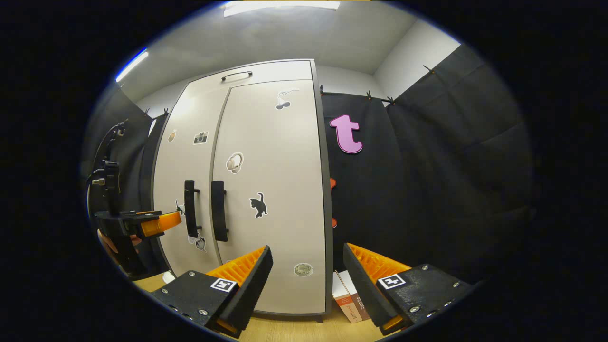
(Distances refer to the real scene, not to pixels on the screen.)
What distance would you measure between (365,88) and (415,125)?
1163mm

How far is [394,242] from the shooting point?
68.0cm

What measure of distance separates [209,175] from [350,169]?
0.690 metres

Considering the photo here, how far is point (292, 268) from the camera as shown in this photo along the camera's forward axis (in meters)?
0.273

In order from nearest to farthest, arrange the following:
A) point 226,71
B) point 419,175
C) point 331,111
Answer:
point 226,71, point 419,175, point 331,111

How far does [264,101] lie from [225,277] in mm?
408

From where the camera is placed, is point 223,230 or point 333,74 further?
point 333,74

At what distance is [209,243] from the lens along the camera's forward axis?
0.270 metres

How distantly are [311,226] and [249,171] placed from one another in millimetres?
185

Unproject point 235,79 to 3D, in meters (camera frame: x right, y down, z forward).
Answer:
(-0.239, -0.375, 0.384)

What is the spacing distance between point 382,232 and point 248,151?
0.808 meters

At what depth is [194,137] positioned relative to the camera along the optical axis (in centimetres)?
32.2

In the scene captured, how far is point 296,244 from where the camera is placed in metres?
0.283

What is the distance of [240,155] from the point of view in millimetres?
313

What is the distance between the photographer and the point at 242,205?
29.1cm

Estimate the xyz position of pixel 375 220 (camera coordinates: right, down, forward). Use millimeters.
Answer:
(393, 287, 731)

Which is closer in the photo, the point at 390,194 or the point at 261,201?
the point at 261,201

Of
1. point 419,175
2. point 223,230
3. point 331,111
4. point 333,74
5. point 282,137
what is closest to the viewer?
point 223,230

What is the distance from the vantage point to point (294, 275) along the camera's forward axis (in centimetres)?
27.0

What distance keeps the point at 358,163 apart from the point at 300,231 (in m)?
0.640

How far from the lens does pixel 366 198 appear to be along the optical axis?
76.4 centimetres

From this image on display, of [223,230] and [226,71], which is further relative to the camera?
[226,71]

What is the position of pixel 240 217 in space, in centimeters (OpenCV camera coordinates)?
(-13.4, 10.3, 28.5)
